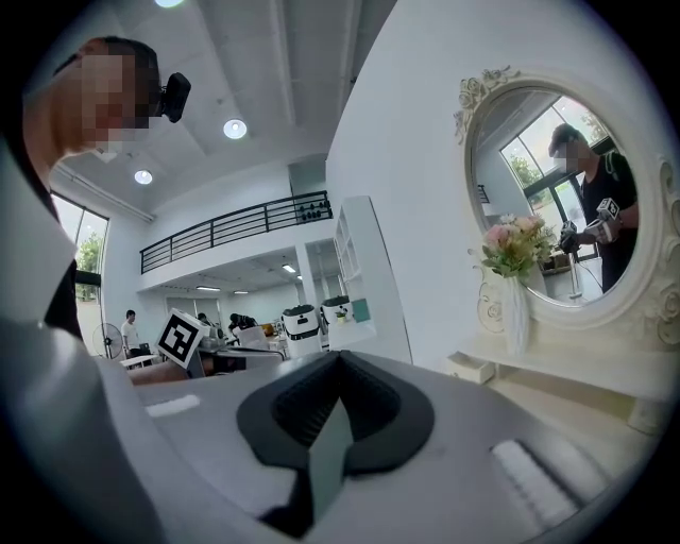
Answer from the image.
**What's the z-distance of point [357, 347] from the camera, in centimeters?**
Roughly 117.7 cm

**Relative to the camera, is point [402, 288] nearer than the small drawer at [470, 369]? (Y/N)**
N

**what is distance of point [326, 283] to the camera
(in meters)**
Roughly 4.679 m

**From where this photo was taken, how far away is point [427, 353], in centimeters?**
Roughly 92.2 cm

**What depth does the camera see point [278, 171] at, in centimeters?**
Roughly 391.8 cm

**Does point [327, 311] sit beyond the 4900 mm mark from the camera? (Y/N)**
N

